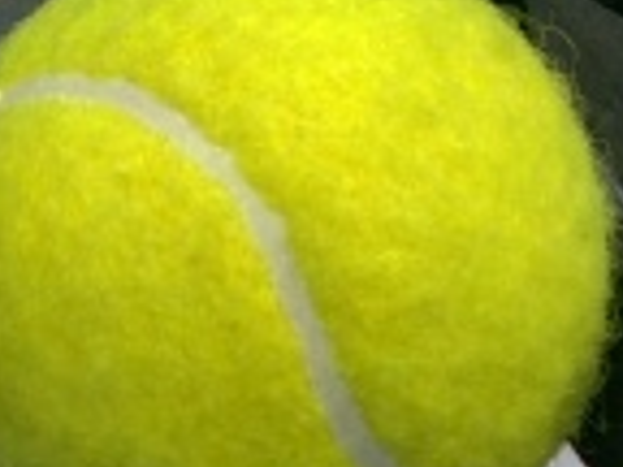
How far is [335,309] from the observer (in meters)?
0.069

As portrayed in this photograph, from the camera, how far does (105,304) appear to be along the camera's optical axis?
0.068 m

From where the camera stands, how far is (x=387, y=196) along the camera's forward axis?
7.0cm

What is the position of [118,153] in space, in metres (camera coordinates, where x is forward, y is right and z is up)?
(0.068, -0.014, 0.006)

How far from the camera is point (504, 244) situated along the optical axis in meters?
0.075

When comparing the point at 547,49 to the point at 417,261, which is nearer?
the point at 417,261

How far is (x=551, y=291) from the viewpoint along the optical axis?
78mm

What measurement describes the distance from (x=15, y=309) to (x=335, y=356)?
0.025 meters

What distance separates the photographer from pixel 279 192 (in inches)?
2.66

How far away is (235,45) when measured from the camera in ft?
0.232

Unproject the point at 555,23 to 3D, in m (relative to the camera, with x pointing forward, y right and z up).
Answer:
(1.555, 0.380, 0.333)

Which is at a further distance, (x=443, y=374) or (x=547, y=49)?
(x=547, y=49)

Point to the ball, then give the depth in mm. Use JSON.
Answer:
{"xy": [274, 192], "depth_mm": 68}

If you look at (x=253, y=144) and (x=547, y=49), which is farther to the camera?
(x=547, y=49)

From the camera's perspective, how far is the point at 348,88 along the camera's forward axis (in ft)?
0.233
